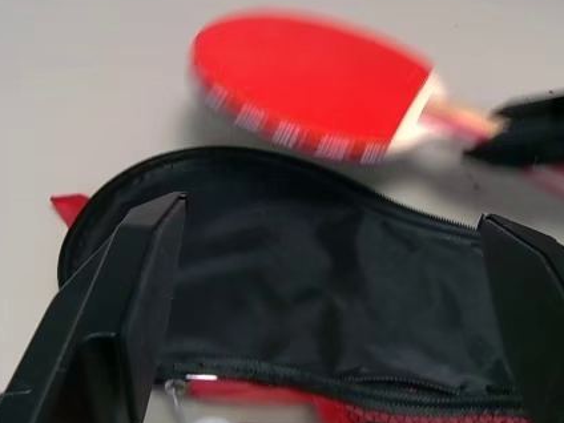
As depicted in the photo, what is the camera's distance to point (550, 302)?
0.09m

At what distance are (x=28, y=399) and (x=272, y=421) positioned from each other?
0.17m

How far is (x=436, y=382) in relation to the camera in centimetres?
23.2

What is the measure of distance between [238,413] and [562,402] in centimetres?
15.7

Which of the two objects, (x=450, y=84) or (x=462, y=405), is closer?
(x=462, y=405)

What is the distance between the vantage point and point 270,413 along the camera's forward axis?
22.0cm

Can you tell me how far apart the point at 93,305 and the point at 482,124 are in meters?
0.27

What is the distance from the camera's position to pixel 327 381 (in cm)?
22.5

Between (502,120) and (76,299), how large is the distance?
277 millimetres

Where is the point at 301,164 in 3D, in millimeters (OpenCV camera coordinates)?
(12, -29, 320)

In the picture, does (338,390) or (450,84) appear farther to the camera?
(450,84)

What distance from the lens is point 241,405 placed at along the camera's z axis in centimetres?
22.1

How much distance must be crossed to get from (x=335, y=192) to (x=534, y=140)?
113 millimetres

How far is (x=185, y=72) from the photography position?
0.40 metres

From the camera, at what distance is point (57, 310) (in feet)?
0.27

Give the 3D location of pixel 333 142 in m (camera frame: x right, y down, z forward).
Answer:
(0.027, -0.037, 0.282)

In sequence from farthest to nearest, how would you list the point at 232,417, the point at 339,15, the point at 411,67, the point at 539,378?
the point at 339,15 → the point at 411,67 → the point at 232,417 → the point at 539,378

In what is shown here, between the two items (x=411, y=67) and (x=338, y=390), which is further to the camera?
(x=411, y=67)

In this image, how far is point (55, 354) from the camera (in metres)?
0.07

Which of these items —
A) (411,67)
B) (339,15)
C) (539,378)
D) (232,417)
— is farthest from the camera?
(339,15)

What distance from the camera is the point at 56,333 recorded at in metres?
0.08

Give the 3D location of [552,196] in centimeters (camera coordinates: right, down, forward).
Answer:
(17.6, -1.0, 33.9)
